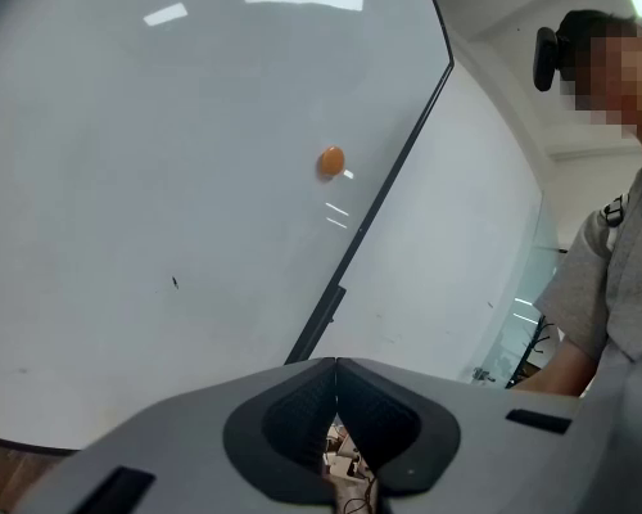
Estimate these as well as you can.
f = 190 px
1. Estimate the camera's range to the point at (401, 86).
Somewhere near 22.3 centimetres.
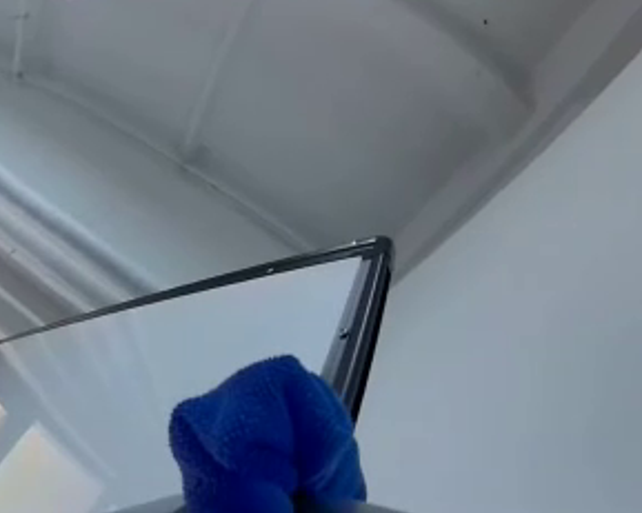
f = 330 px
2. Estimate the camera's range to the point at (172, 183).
Somewhere near 187.7 centimetres.
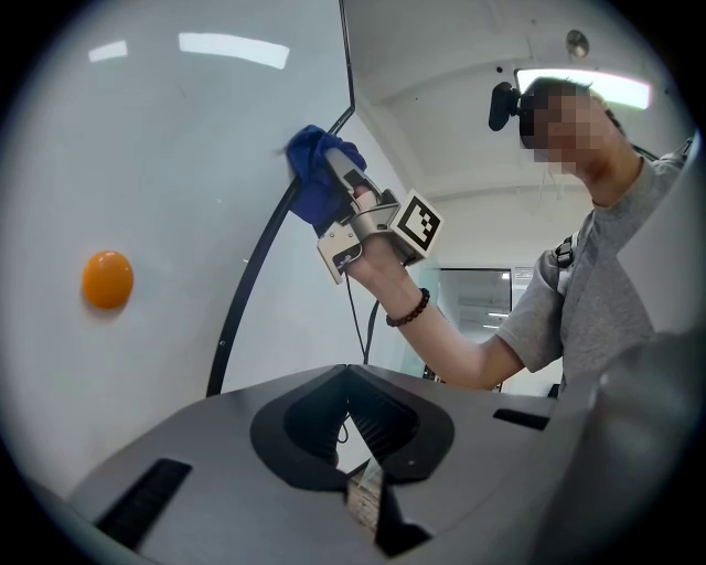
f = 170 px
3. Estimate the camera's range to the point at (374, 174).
Somewhere near 97.5 centimetres.
